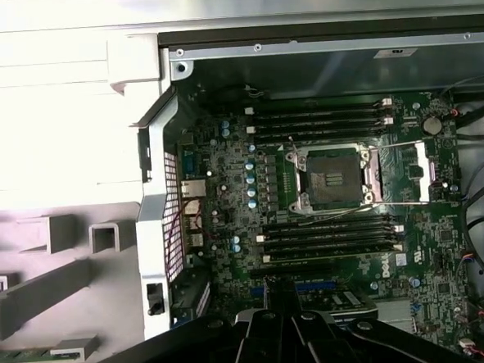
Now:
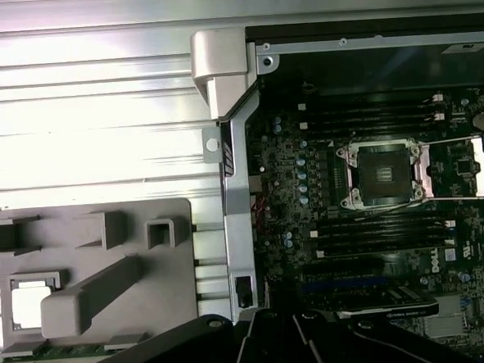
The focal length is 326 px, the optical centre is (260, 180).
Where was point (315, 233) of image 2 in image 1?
[261, 237]
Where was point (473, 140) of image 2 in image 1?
[417, 145]
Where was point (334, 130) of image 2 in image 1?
[284, 134]
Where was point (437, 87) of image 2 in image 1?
[389, 91]
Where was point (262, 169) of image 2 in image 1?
[209, 173]
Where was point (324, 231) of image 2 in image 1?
[273, 235]
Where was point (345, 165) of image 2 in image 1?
[294, 170]
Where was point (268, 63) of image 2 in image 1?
[182, 69]
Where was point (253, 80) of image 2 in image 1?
[167, 86]
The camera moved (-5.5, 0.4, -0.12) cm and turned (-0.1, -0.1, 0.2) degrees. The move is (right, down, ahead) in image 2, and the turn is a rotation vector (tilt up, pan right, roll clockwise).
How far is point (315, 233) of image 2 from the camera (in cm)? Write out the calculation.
In image 1: (261, 237)
Lens distortion: small
With the camera's turn undone = (261, 237) rotated by (0.1, 0.1, -0.2) degrees = (262, 236)
Parallax in x = 262 − 315 = -53 px
Pixels from centre = 262 − 260 = 2 px
Depth = (focal length × move right − pixels from centre × move ahead) ÷ parallax = (326 × (-5.5) − 2 × (-0.12)) ÷ (-53) = (-1793 − (-0.24)) ÷ (-53) = -1792.76 ÷ (-53) = 33.8 cm
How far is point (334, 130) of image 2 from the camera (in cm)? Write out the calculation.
In image 1: (284, 134)
Lens distortion: small
With the camera's turn undone = (284, 134) rotated by (0.1, 0.1, -0.2) degrees = (284, 133)
Parallax in x = 284 − 334 = -50 px
Pixels from centre = 284 − 260 = 24 px
Depth = (focal length × move right − pixels from centre × move ahead) ÷ parallax = (326 × (-5.5) − 24 × (-0.12)) ÷ (-50) = (-1793 − (-2.88)) ÷ (-50) = -1790.12 ÷ (-50) = 35.8 cm
